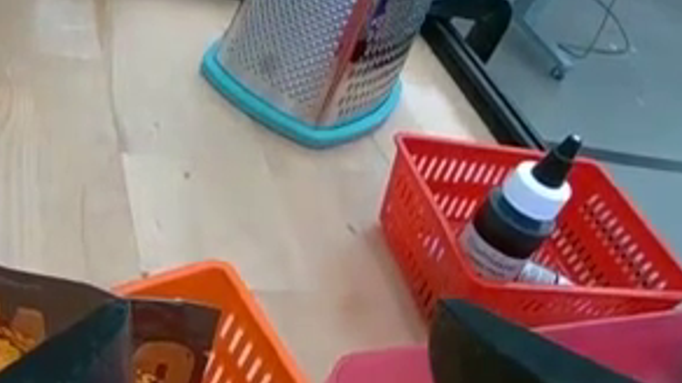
Judge whether the surface at (400, 295) lies more than 1.1 m away from the camera. Return a boolean.
false
what is distance of the surface at (110, 71) to the camera
Answer in a sentence.
The scene depth at the surface at (110, 71) is 0.471 m.
depth from camera for the surface at (578, 99)
Answer in a sentence.
The image puts the surface at (578, 99) at a depth of 2.963 m.
